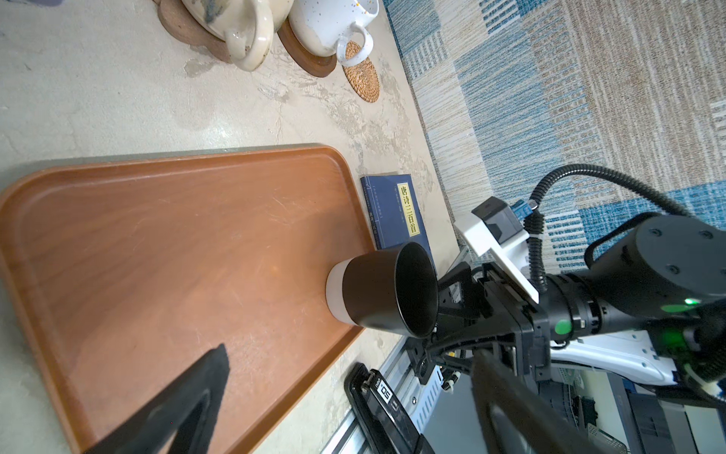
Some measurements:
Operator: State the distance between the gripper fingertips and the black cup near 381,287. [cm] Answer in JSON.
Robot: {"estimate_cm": 14.2}
